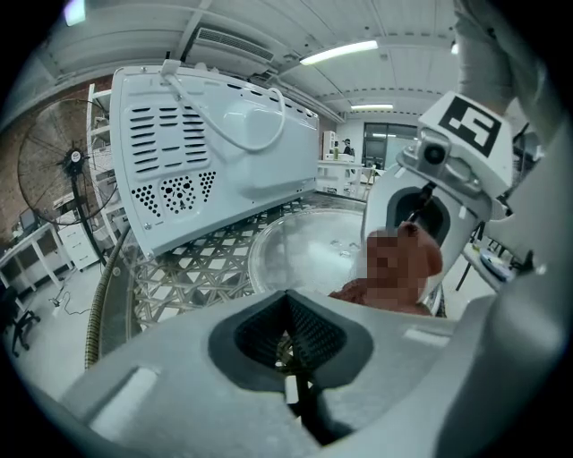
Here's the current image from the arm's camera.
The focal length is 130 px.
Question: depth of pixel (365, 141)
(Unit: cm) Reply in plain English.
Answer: The depth of pixel (365, 141) is 403.6 cm.

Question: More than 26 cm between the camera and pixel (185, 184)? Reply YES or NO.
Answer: NO.

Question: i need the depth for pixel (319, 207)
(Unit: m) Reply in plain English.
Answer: In camera coordinates, pixel (319, 207) has a depth of 0.343 m.

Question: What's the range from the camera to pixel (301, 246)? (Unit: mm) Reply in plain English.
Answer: Along the camera's viewing axis, pixel (301, 246) is 206 mm out.

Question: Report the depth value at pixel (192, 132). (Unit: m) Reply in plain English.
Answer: The distance between the lens and pixel (192, 132) is 0.134 m.

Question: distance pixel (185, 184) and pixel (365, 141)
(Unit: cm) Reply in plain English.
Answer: Pixel (185, 184) and pixel (365, 141) sit about 579.7 cm from each other.

